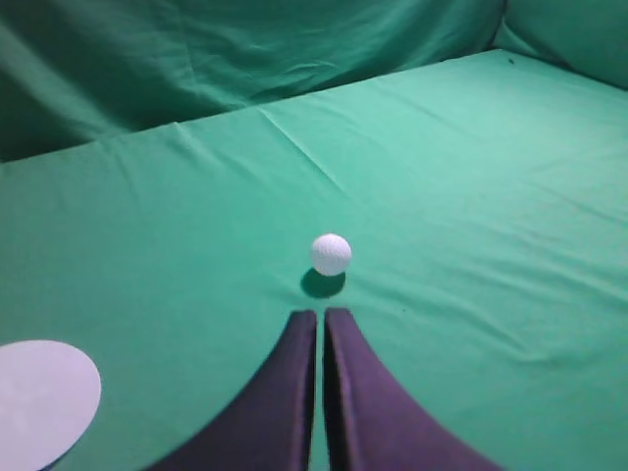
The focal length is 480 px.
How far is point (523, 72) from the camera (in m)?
0.883
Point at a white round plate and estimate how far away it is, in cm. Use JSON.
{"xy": [49, 380], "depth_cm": 37.8}
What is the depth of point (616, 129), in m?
0.703
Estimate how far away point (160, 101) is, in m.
0.750
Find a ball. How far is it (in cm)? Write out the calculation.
Position in the image: (330, 249)
Edges: (328, 233), (335, 275)
Apparent span = sqrt((335 - 328)^2 + (275 - 233)^2) = 43 px
True span: about 4.0 cm
Depth = focal length * true span / apparent span = 480 * 4.0 / 43 = 44.7 cm
